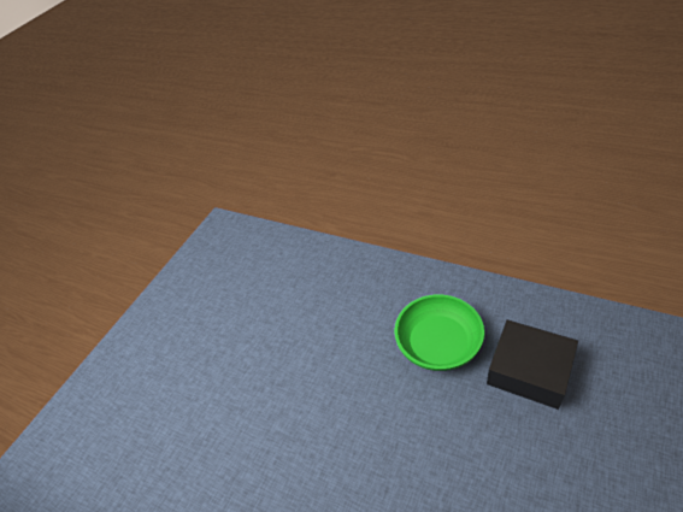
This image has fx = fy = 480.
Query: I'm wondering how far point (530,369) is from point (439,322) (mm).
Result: 161
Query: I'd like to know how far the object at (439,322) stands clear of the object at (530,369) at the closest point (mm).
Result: 21
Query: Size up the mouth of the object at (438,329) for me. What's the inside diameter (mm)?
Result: 123
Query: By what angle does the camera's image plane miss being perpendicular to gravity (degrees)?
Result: 43
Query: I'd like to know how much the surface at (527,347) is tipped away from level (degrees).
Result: 0
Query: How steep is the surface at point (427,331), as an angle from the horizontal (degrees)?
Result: 0
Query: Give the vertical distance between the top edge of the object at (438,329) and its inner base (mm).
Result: 27
